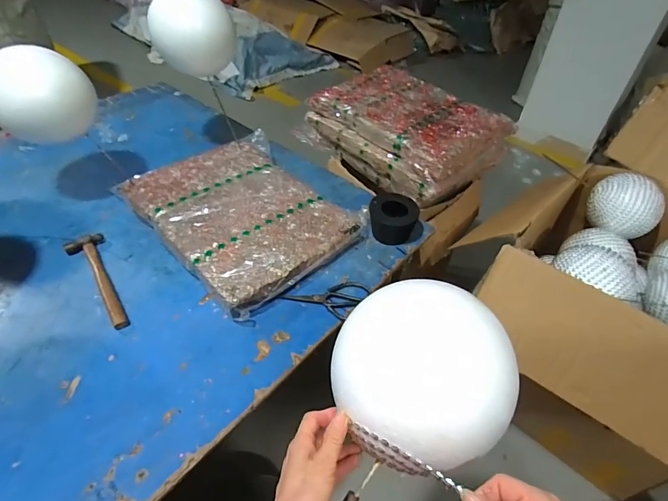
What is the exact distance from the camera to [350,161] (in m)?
1.288

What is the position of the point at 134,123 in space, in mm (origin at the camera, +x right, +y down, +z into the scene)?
(-663, -425, 1370)

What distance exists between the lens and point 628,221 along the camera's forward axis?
112.0 centimetres

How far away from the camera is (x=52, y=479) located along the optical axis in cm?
59.5

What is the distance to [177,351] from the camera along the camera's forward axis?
75.1 cm

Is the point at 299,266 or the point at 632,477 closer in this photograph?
the point at 299,266

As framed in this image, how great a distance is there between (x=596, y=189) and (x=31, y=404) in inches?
57.57

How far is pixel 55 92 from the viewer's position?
88.0cm

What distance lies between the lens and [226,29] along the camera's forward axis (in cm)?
99.1

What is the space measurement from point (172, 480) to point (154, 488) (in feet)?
0.080

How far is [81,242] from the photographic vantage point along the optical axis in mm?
930

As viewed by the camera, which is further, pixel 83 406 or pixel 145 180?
pixel 145 180

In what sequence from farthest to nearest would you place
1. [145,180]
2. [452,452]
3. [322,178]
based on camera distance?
[322,178], [145,180], [452,452]

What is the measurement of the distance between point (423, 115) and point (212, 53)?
604mm

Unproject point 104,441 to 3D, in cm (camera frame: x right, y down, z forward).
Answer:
(-35.0, 29.4, 62.9)

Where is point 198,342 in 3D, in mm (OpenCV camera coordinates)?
(-254, 174, 764)

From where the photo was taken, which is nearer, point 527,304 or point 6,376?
point 6,376

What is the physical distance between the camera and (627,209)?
3.688ft

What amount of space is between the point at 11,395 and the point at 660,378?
1225mm

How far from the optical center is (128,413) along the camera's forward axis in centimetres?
65.9

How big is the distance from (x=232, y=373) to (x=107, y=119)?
1.115m

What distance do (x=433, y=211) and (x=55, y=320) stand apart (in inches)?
36.79

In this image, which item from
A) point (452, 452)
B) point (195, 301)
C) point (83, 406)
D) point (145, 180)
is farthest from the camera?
point (145, 180)
